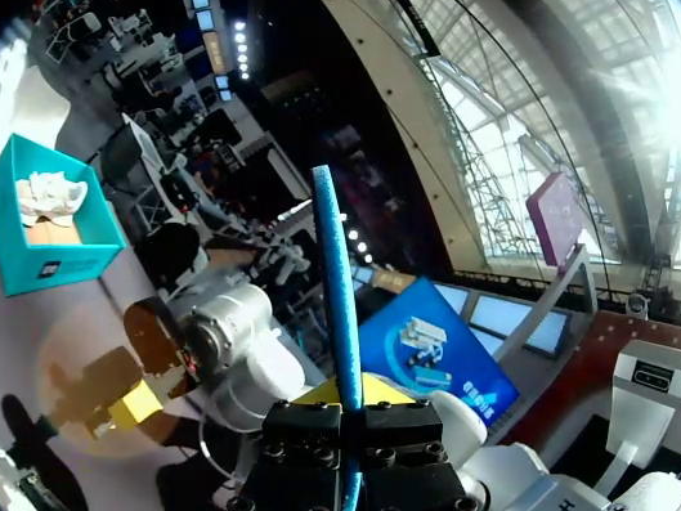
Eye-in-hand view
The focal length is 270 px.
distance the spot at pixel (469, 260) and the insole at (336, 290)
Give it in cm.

612.7 centimetres

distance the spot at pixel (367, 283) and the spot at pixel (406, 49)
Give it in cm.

480.0 centimetres

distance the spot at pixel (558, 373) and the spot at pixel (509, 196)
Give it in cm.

357.0 centimetres

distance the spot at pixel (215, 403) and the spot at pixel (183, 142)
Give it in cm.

558.9 centimetres

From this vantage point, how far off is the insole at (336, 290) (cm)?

8.0 centimetres

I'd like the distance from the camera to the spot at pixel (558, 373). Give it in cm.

169.9 centimetres

